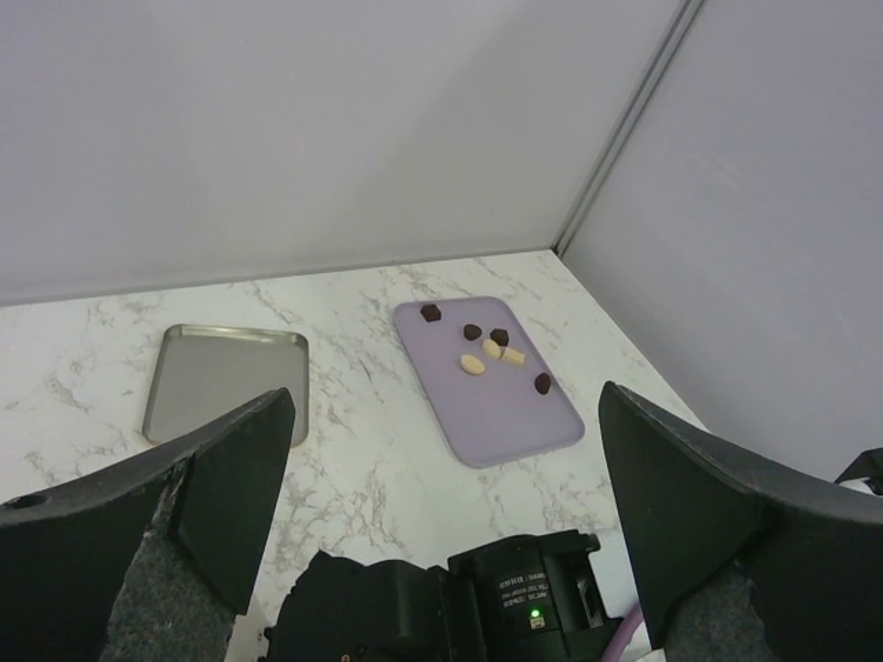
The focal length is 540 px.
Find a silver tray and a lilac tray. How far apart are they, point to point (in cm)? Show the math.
Silver tray: at (213, 368), depth ≈ 69.8 cm
Lilac tray: at (494, 419), depth ≈ 77.6 cm
Difference across the image ≈ 38.0 cm
Depth difference = 77.6 - 69.8 = 7.8 cm
Total distance = √(difference across the image² + depth difference²) = √(38.0² + 7.8²) = 38.8 cm
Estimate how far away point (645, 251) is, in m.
1.017
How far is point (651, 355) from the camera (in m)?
1.038
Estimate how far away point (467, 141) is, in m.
0.853
